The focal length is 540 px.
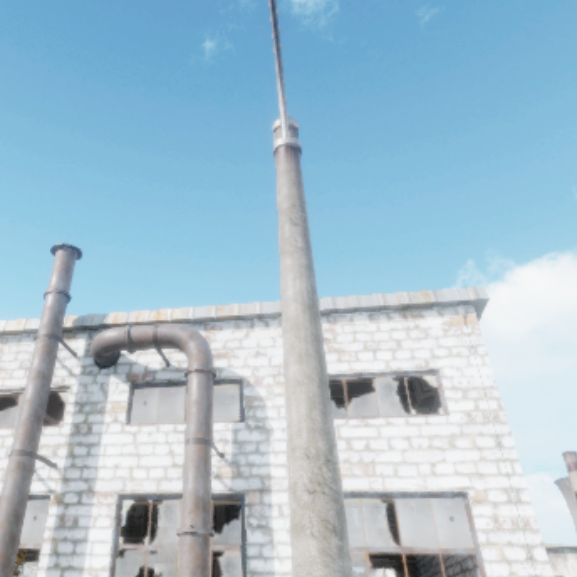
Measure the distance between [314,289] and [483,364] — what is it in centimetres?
974

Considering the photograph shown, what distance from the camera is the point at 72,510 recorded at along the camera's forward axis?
39.7 ft

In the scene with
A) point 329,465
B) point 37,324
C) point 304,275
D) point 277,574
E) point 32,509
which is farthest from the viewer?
point 32,509

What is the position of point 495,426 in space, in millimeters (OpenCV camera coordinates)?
(4221, 2845, 12559)

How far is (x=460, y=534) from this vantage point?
17107 mm

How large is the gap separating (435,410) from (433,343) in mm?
5708

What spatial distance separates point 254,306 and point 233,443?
3.39m

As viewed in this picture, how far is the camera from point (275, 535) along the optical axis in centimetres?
1171

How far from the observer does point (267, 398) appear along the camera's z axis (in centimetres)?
1309

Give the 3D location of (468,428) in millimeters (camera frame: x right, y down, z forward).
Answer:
(3689, 2907, 12568)

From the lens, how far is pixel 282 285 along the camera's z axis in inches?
180

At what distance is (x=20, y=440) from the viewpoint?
11.6 metres

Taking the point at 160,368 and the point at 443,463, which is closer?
the point at 443,463

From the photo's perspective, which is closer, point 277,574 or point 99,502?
point 277,574

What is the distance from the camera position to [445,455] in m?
12.3

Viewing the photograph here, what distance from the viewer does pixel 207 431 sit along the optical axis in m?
11.6

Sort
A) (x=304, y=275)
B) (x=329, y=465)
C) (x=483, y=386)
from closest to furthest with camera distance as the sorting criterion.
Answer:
(x=329, y=465) → (x=304, y=275) → (x=483, y=386)

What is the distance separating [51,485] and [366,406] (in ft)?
42.6

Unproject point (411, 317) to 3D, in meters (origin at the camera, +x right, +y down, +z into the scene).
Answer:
(2.88, 0.66, 13.87)

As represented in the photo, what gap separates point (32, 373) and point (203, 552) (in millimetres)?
5621

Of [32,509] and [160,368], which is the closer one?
[160,368]

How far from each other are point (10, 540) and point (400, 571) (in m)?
21.6

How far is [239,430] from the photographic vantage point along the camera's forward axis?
503 inches
